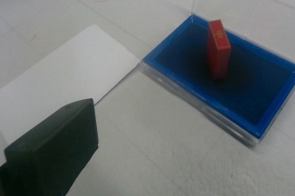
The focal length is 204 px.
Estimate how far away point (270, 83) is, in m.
0.184
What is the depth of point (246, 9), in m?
0.254
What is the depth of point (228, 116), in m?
0.173
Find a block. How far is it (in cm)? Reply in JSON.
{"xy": [218, 50], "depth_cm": 15.4}
